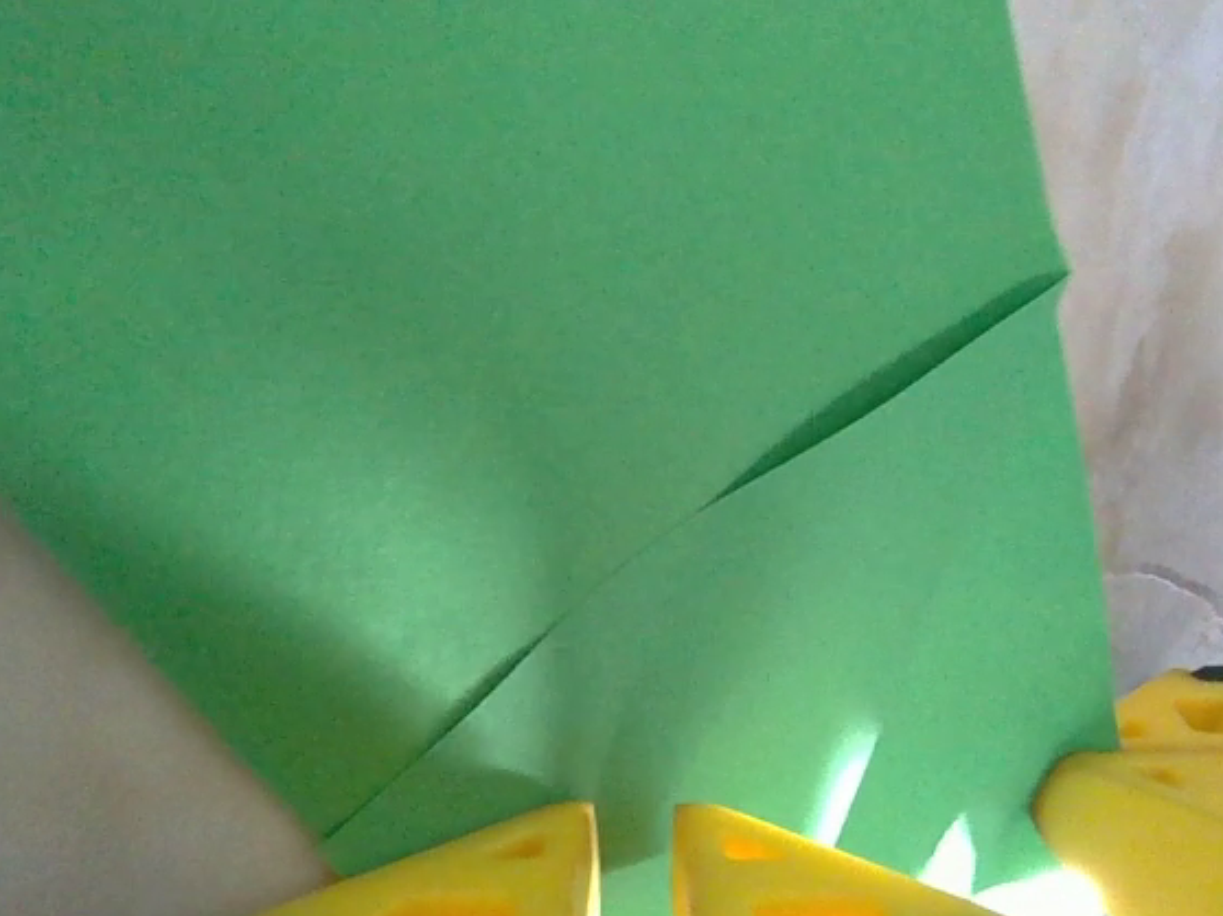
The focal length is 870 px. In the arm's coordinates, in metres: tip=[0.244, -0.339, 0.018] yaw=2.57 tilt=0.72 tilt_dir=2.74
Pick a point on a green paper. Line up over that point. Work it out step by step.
Green paper: pixel (362, 316)
Where the gripper would land: (619, 836)
Offset right in the picture: about -0.023 m
Offset up in the picture: about 0.059 m
Picture right, in the arm's axes = (cos(yaw), sin(yaw)) = (cos(2.57), sin(2.57)) = (-0.841, 0.541)
Picture up, in the arm's axes = (-sin(yaw), cos(yaw)) = (-0.541, -0.841)
Move = offset right * picture right + offset up * picture up = -0.023 * (-0.841, 0.541) + 0.059 * (-0.541, -0.841) = (-0.013, -0.062) m
Target = tip + move = (0.244, -0.339) + (-0.013, -0.062) = (0.231, -0.401) m
Length of the move = sqrt((-0.013)^2 + (-0.062)^2) = 0.063 m
Lined up before the move (within 0.02 m)? 0.063 >= 0.02, so no
